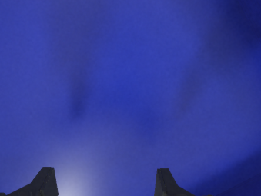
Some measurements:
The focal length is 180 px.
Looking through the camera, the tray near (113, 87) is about 119 millimetres away.
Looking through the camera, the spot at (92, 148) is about 135 millimetres away.
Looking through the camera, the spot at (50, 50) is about 107 millimetres away.
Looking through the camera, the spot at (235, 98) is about 129 millimetres away.
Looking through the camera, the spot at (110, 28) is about 106 millimetres away.
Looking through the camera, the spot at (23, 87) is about 114 millimetres away.
